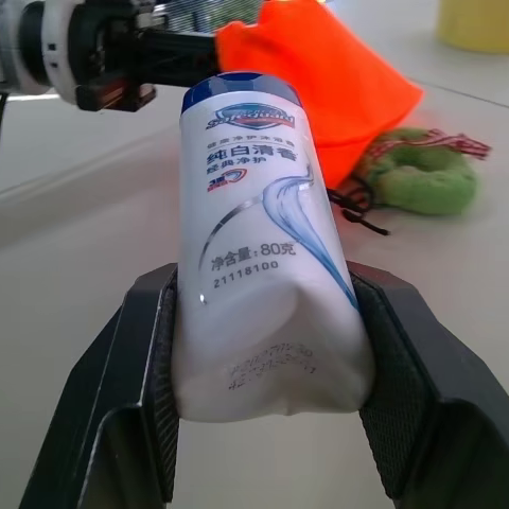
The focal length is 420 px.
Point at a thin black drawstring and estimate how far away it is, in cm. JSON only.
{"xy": [356, 202], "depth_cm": 23.2}
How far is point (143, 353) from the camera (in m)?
0.064
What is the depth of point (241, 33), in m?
0.213
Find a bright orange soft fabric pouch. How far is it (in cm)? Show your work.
Pixel: (354, 98)
Edge pixels: (258, 22), (373, 137)
Size in pixels = √((373 − 258)² + (137 − 22)²) = 163 px
Actual size ≈ 8.7 cm
Depth = focal length × actual size ÷ size in pixels = 420 × 8.7 ÷ 163 = 22.4 cm
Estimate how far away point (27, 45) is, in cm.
23.1
